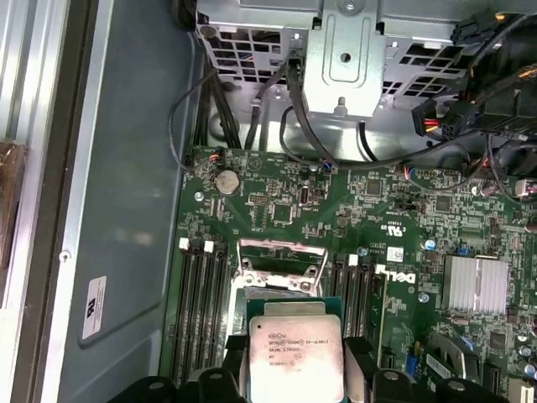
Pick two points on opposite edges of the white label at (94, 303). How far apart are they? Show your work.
Real size: about 3.1 cm
Endpoints: (90, 337), (98, 278)
Size in pixels = sqrt((98 - 90)^2 + (337 - 278)^2) = 60 px
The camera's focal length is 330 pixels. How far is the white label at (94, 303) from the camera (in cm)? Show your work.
Depth = focal length * real size / size in pixels = 330 * 3.1 / 60 = 17.1 cm
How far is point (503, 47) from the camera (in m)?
0.201
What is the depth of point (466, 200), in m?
0.274
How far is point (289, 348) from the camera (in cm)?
14.6
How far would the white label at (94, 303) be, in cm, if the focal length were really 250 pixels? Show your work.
Depth = focal length * real size / size in pixels = 250 * 3.1 / 60 = 12.9 cm
